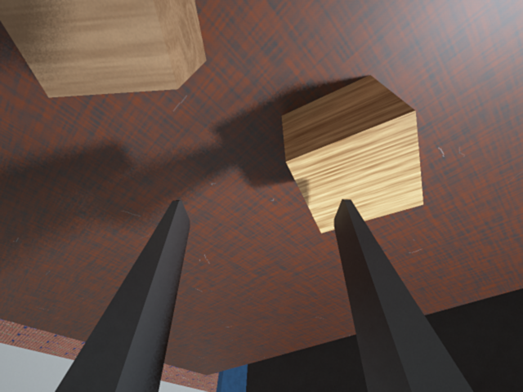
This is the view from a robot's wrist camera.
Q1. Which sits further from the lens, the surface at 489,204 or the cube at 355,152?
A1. The surface at 489,204

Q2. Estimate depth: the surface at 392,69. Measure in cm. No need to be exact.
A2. Roughly 12 cm

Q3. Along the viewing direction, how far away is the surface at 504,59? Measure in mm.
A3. Roughly 113 mm

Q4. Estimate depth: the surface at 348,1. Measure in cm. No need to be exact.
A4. Roughly 10 cm

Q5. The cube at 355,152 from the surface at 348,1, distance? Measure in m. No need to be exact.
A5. Roughly 0.07 m

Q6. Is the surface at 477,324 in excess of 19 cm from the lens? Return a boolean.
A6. True

